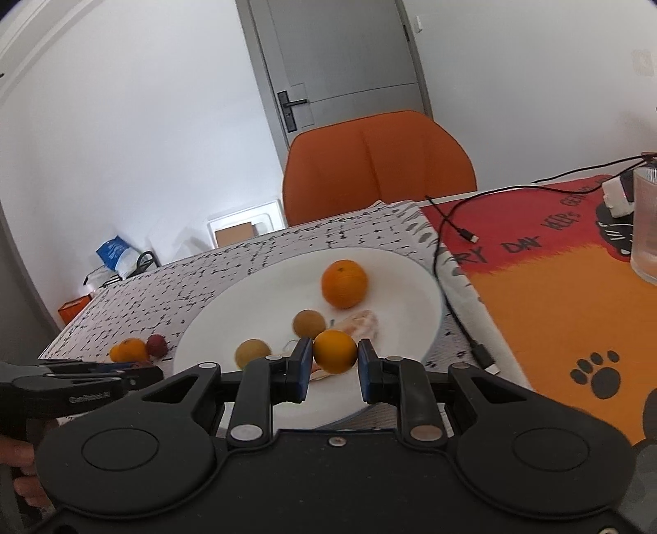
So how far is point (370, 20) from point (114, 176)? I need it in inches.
About 71.9 in apart.

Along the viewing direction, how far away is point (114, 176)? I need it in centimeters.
The camera is 155.1 cm from point (114, 176).

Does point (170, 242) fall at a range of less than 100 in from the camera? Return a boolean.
True

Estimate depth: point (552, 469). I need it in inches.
That's 1.5 in.

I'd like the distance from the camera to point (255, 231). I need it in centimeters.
Looks like 175.1 cm.

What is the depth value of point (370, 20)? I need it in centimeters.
124.8 cm, roughly.

